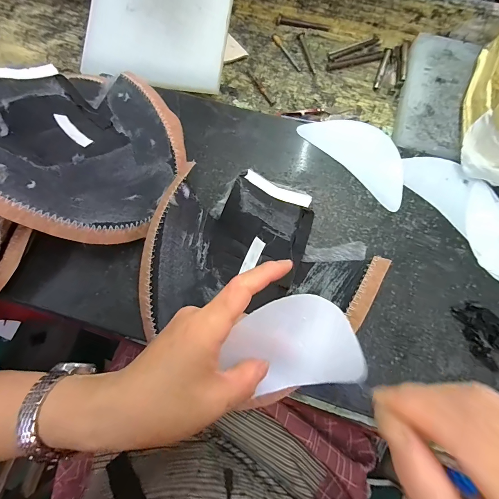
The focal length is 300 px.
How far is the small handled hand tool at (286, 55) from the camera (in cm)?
47.2
